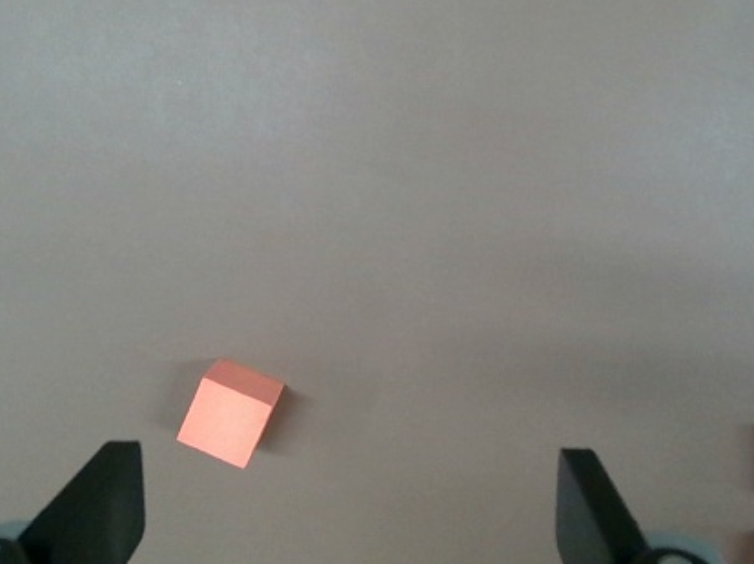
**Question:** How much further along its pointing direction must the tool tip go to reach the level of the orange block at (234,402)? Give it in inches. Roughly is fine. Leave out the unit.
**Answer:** 16

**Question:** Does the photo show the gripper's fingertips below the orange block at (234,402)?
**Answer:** yes

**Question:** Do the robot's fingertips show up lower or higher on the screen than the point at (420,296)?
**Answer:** lower

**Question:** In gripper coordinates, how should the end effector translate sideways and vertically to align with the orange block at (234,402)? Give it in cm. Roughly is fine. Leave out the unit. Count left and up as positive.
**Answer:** [12, -13]

